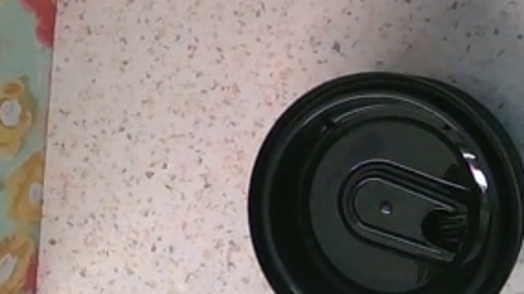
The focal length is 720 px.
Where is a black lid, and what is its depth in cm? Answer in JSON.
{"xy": [387, 184], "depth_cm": 24.6}
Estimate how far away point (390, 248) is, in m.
0.246
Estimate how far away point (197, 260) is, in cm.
32.8
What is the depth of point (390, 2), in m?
0.289
